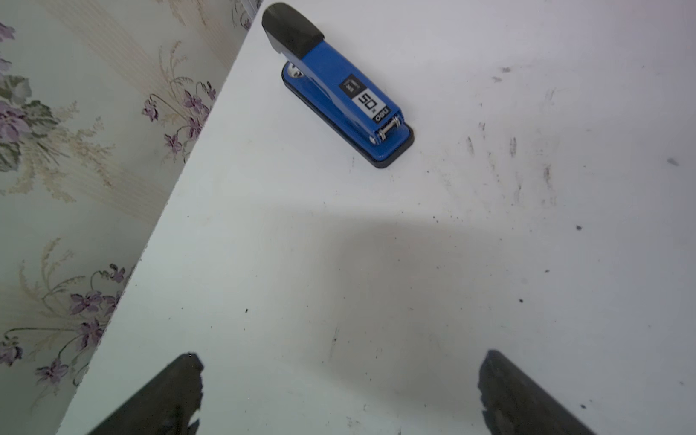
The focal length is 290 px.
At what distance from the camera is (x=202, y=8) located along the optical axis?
0.345 metres

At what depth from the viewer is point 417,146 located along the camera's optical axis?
0.681 ft

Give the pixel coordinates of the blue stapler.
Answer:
(339, 88)

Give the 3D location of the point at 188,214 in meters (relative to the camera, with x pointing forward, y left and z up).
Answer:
(0.248, 0.140, 0.003)

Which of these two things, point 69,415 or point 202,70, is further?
point 202,70

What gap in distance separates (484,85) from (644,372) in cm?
17.6

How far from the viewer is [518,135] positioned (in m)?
0.189

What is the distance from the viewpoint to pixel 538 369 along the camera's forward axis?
142 mm

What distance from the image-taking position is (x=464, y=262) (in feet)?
0.556

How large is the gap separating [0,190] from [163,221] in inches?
4.24

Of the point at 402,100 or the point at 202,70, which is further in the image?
the point at 202,70

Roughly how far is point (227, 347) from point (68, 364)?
186 millimetres

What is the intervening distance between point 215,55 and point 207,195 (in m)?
0.227

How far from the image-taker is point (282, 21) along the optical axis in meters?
0.215

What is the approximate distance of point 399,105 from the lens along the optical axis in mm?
227

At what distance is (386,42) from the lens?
25.9 cm

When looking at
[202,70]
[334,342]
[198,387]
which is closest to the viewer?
[198,387]

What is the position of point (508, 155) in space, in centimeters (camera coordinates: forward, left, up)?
(18.6, -10.3, 3.8)
